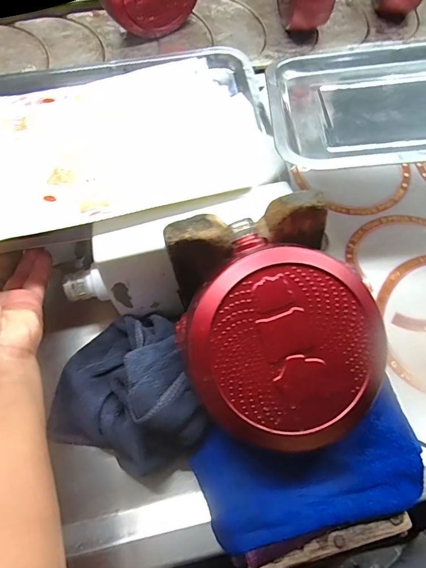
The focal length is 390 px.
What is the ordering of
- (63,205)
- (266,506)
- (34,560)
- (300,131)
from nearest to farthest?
(34,560), (266,506), (300,131), (63,205)

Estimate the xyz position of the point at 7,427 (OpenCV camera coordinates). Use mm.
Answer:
(-127, 89, 251)

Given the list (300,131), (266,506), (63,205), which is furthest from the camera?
(63,205)

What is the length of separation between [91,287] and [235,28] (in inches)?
17.75

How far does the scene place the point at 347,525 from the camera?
271 mm

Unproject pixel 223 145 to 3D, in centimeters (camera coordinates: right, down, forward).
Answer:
(1.2, -15.3, 42.2)

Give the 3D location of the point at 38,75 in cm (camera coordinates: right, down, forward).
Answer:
(-21.3, -25.6, 47.9)

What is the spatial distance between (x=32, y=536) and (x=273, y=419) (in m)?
0.15

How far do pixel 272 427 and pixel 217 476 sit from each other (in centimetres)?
7.2

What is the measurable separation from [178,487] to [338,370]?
0.18 metres

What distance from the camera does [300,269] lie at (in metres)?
0.26

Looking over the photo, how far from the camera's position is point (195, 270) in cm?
30.5

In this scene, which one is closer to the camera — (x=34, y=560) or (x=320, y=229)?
(x=34, y=560)

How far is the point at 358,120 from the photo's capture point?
0.35 meters

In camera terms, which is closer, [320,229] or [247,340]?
[247,340]

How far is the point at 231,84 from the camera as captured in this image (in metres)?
0.46

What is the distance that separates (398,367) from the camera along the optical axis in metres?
0.35

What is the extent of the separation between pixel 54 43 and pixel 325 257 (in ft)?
1.75

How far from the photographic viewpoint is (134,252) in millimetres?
310

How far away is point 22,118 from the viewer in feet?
1.49

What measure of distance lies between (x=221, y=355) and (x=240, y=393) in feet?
0.09

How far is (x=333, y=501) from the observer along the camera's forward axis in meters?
0.27

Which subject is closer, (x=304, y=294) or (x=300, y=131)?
(x=304, y=294)
